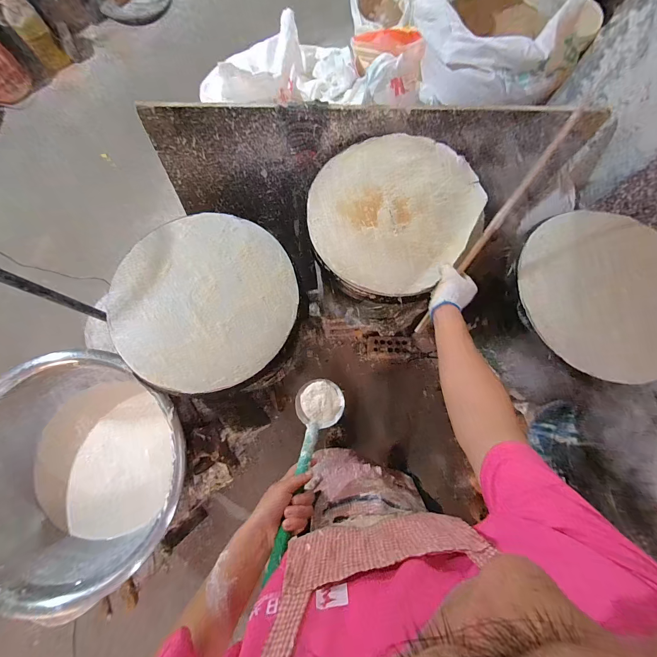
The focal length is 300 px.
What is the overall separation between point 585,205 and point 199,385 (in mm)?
1163

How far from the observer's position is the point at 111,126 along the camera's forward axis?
59.20 inches

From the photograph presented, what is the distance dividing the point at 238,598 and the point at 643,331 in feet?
2.717

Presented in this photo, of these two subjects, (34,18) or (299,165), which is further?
(34,18)

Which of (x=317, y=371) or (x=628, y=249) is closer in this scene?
(x=628, y=249)

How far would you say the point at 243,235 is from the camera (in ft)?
1.998

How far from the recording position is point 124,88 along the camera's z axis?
1.559 metres

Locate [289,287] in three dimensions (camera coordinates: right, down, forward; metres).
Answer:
(-0.077, -0.081, 0.598)

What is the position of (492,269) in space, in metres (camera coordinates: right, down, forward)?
(0.385, -0.138, 0.707)

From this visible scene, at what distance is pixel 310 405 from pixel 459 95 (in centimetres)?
98.3

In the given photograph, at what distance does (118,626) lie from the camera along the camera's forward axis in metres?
1.010

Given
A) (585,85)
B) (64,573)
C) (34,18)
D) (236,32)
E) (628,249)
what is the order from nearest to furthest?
(64,573) < (628,249) < (585,85) < (34,18) < (236,32)

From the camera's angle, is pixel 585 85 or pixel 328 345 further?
pixel 328 345

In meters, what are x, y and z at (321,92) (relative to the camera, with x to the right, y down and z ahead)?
(-0.026, -0.861, 1.098)

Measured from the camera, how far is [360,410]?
129.6 centimetres

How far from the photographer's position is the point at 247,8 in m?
1.716

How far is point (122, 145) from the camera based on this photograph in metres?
1.540

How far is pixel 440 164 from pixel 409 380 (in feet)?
2.741

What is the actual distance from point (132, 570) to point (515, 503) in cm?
66.8

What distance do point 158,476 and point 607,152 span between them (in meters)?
1.400

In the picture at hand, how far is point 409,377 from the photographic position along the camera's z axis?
4.121 ft

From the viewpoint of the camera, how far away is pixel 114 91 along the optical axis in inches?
59.92

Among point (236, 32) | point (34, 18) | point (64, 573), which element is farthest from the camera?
point (236, 32)
